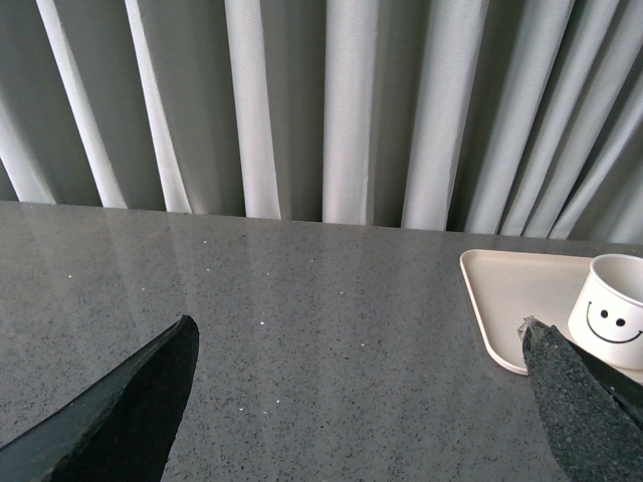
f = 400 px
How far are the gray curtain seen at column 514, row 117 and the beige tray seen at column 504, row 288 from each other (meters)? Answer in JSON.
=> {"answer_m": 0.228}
